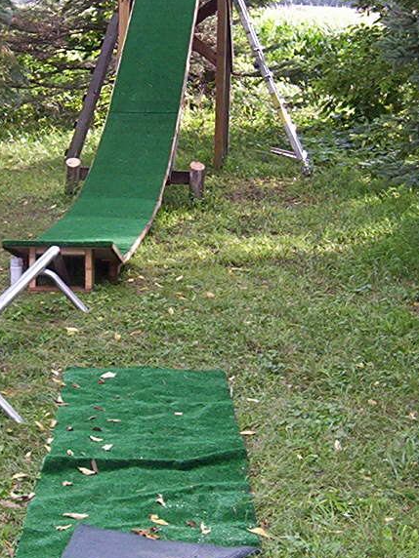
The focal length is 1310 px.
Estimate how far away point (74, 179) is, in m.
10.503
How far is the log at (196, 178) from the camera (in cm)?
1038.0
